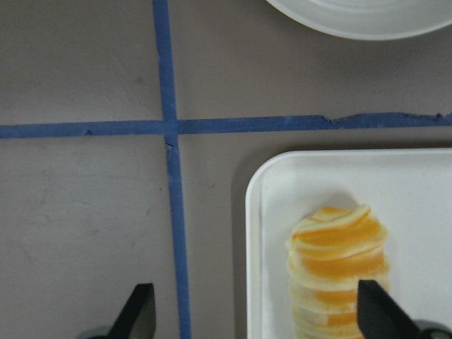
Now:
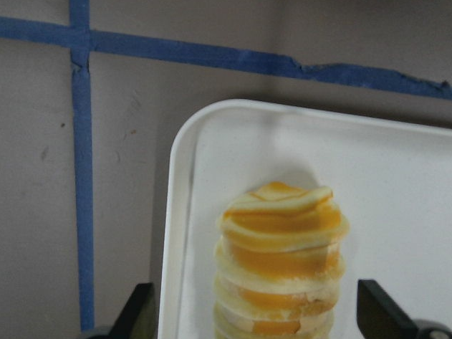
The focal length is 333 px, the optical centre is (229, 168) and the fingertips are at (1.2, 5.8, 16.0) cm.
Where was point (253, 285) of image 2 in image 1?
[324, 286]
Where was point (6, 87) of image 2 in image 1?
[118, 169]
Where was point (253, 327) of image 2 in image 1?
[328, 320]
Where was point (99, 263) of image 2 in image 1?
[193, 292]
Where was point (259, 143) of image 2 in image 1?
[308, 180]
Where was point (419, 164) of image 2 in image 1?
[432, 177]
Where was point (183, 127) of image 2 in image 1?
[252, 177]
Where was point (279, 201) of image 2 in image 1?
[333, 220]
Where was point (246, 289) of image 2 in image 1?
[319, 290]
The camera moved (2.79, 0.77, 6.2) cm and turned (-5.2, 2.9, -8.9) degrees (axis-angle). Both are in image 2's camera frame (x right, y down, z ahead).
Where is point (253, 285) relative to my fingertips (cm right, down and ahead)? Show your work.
In image 1: (324, 286)
Lens distortion: small
With the camera's turn undone = (324, 286) rotated by (5.2, -2.9, 8.9) degrees = (287, 263)
Parallax in x = 287 − 253 = 34 px
Pixels from centre = 287 − 229 = 58 px
Depth = (focal length × move right − pixels from centre × move ahead) ÷ parallax = (333 × 2.79 − 58 × 6.2) ÷ 34 = (929.07 − 359.6) ÷ 34 = 569.47 ÷ 34 = 16.7 cm
Right of the camera = (x − centre x) × depth ÷ focal length = (253 − 229) × 16.7 ÷ 333 = 1.2 cm
Down from the camera = (y − centre y) × depth ÷ focal length = (285 − 168) × 16.7 ÷ 333 = 5.9 cm
From the fingertips = (right, down, depth) − fingertips = (1.2, 5.9, 16.7) − (1.2, 5.8, 16.0) = (0.0, 0.1, 0.7) cm
Between the fingers? maybe
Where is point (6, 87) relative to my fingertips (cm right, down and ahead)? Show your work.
In image 1: (118, 169)
Lens distortion: small
With the camera's turn undone = (118, 169) rotated by (5.2, -2.9, 8.9) degrees = (102, 120)
Parallax in x = 102 − 6 = 96 px
Pixels from centre = 102 − 229 = -127 px
Depth = (focal length × move right − pixels from centre × move ahead) ÷ parallax = (333 × 2.79 − (-127) × 6.2) ÷ 96 = (929.07 − (-787.4)) ÷ 96 = 1716.47 ÷ 96 = 17.9 cm
Right of the camera = (x − centre x) × depth ÷ focal length = (6 − 229) × 17.9 ÷ 333 = -12.0 cm
Down from the camera = (y − centre y) × depth ÷ focal length = (87 − 168) × 17.9 ÷ 333 = -4.4 cm
From the fingertips = (right, down, depth) − fingertips = (-12.0, -4.4, 17.9) − (1.2, 5.8, 16.0) = (-13.2, -10.2, 1.9) cm
Between the fingers? no
